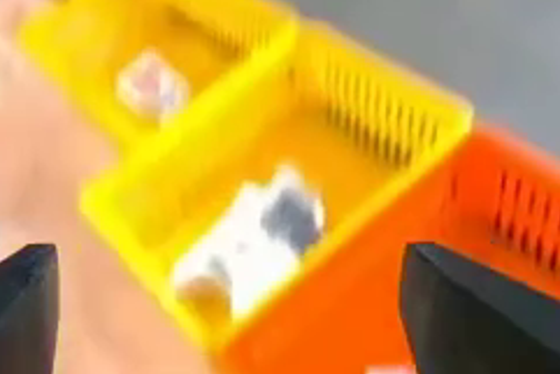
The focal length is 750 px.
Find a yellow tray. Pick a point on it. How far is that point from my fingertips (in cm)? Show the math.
Where the fingertips would meet: at (245, 271), depth ≈ 10.9 cm
Yellow tray: at (319, 108), depth ≈ 41.7 cm
Ahead = object depth - fingertip depth = 41.7 - 10.9 = 30.8 cm
Right of the fingertips ≈ 7.1 cm
Down from the fingertips ≈ -3.8 cm
Straight-line distance = √(ahead² + right² + down²) = √(30.8² + 7.1² + (-3.8)²) = 31.8 cm
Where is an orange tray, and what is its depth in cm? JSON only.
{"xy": [505, 203], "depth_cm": 32.6}
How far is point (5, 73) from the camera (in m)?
0.554
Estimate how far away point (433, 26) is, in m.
1.712
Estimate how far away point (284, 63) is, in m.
0.400
